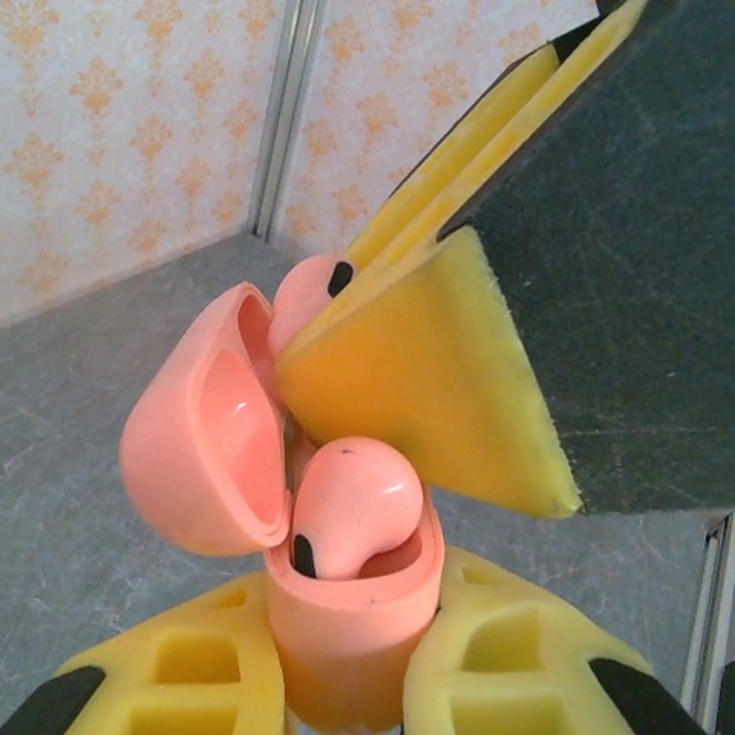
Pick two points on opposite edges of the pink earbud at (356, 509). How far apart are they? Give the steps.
Physical size ≈ 1.5 cm
Opposite edges: (294, 509), (421, 509)
Size in the image = 421 − 294 = 127 px
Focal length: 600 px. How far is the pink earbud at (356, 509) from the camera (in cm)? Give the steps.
Depth = focal length × physical size / size in the image = 600 × 1.5 / 127 = 7.1 cm
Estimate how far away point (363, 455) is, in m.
0.069
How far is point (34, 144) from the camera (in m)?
0.552
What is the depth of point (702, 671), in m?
0.532
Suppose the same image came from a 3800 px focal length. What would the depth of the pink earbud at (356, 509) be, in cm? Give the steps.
Depth = focal length × physical size / size in the image = 3800 × 1.5 / 127 = 44.9 cm
